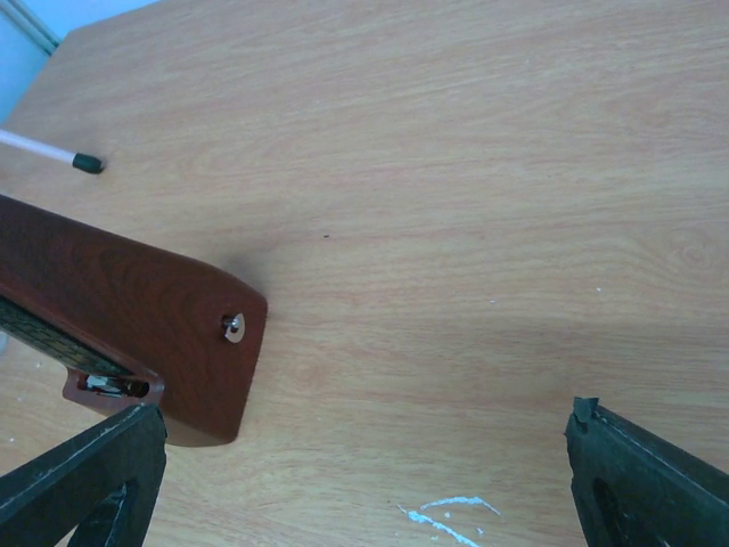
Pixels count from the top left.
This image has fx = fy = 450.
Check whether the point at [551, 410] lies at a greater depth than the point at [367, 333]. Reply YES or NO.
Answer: NO.
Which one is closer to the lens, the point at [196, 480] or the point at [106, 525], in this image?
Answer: The point at [106, 525].
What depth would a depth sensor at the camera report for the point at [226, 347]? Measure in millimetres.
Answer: 279 mm.
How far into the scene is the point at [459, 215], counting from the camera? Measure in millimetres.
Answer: 304 mm.
